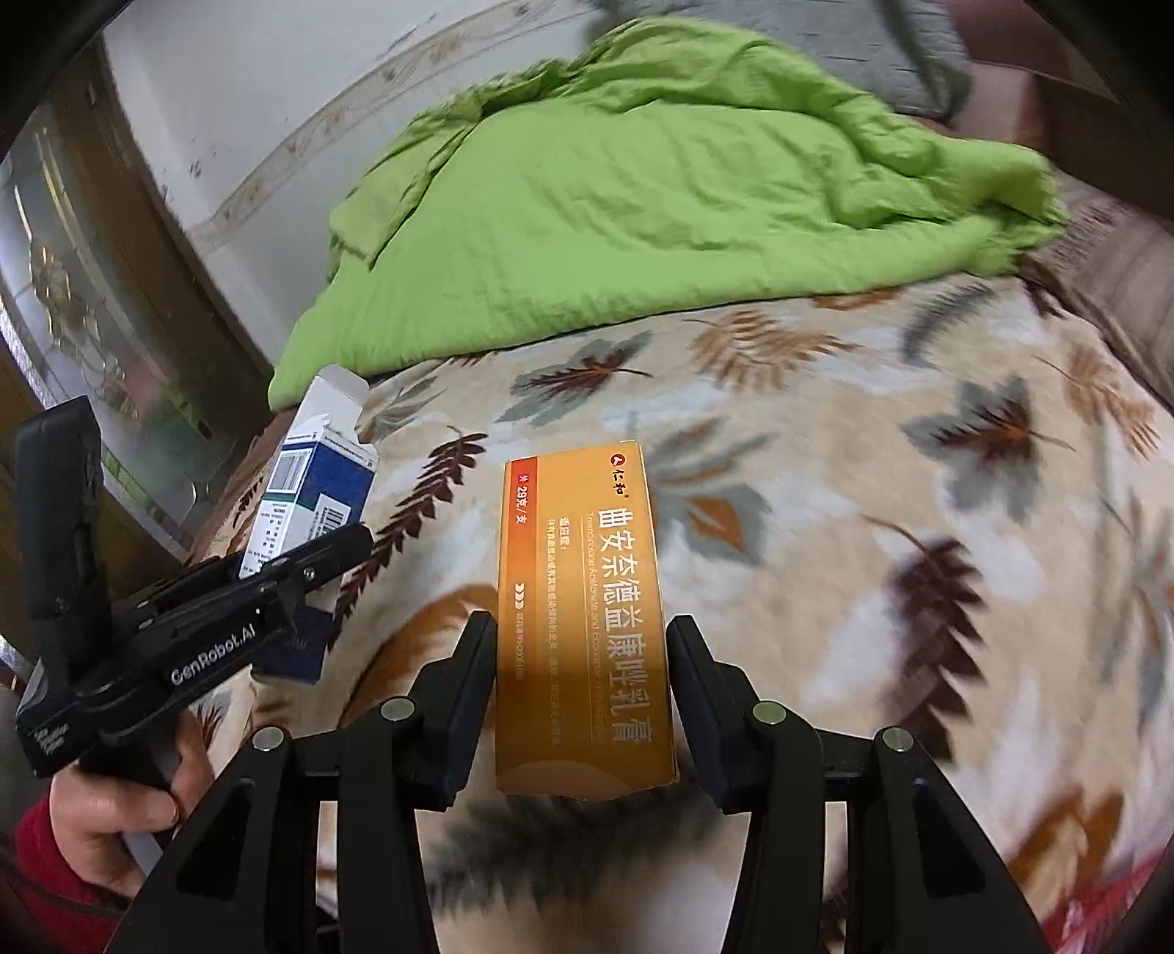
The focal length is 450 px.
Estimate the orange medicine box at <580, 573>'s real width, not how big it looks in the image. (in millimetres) The orange medicine box at <580, 573>: about 44 mm.
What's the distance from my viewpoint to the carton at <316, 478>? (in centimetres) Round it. 17 cm from the camera.
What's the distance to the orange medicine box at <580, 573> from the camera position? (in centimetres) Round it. 12 cm or so.
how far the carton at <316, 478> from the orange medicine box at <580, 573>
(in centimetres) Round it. Somewhere around 12 cm.
